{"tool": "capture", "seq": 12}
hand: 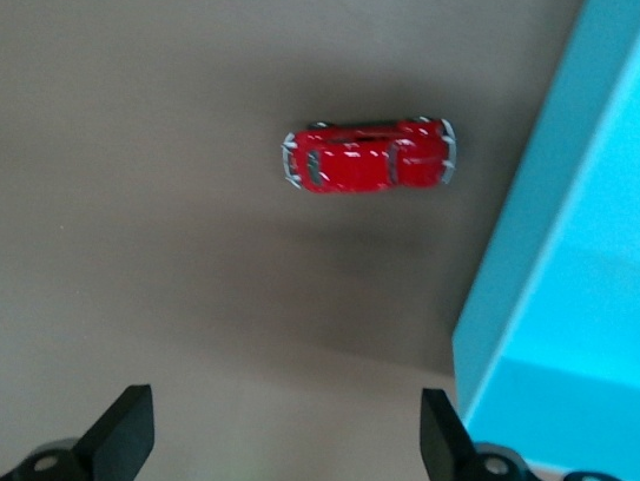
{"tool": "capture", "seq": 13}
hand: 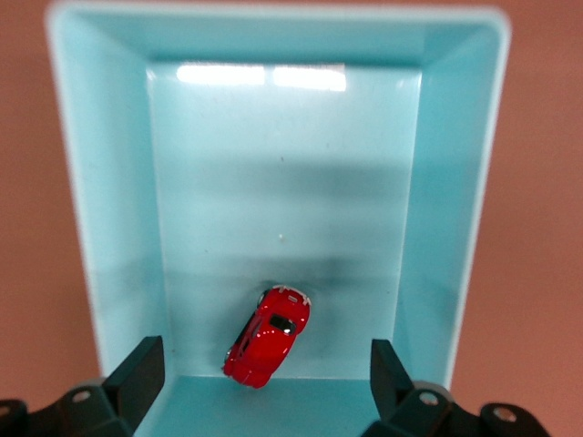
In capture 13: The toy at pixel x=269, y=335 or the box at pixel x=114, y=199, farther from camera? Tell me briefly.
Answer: The farther one is the toy.
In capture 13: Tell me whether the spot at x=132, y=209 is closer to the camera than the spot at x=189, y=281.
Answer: Yes.
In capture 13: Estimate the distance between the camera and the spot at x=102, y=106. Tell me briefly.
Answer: Somewhere near 23.2 cm.
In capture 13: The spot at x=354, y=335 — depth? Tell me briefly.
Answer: Maybe 35.2 cm.
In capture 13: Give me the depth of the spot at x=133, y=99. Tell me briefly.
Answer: About 26.9 cm from the camera.
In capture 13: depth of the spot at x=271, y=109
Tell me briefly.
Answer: It's 29.5 cm away.
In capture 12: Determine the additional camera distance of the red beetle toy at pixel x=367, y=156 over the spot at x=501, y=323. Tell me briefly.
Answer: About 4.4 cm further away.
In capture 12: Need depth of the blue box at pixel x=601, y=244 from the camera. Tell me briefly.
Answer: Approximately 34.1 cm.
